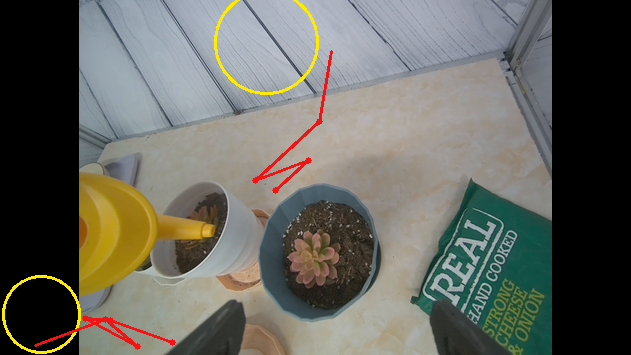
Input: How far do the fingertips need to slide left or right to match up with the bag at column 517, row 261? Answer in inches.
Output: It's 8.7 in right.
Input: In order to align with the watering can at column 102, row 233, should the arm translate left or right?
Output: Left, no doubt.
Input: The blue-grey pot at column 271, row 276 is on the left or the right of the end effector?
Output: My answer: left.
